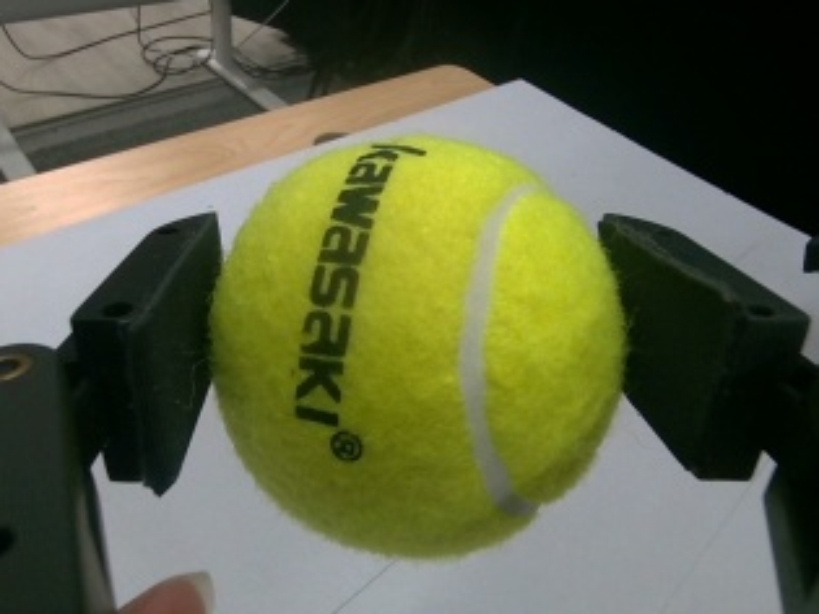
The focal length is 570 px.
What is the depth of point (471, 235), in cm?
8.0
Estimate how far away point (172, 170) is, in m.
0.473
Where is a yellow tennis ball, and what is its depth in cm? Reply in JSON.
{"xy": [419, 344], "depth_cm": 7.6}
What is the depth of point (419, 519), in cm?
8.3
